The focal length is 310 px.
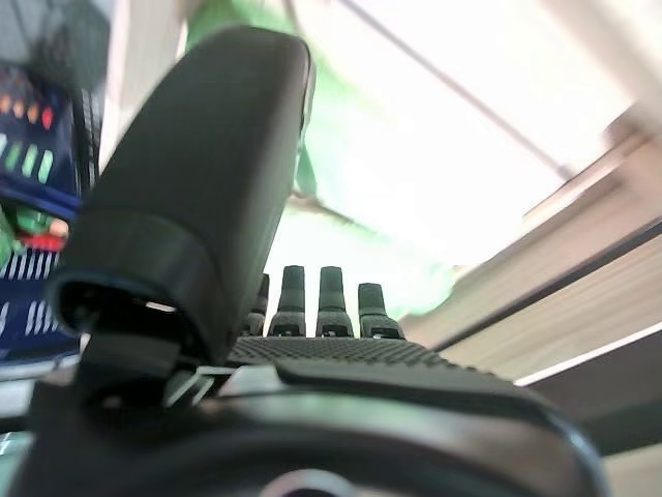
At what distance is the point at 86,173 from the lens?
1.549 feet

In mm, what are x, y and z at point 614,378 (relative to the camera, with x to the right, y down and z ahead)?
(178, 73, 178)

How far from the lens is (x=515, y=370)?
224mm

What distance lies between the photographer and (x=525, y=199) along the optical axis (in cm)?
22.1

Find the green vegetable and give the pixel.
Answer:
(362, 249)

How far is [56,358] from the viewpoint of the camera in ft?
1.881

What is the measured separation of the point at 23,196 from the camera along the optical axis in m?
0.411

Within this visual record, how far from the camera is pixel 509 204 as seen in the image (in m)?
0.225

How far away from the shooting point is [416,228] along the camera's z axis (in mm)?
243

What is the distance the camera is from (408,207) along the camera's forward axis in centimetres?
23.2

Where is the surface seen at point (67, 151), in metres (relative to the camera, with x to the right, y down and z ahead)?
(-0.345, -0.144, 0.463)
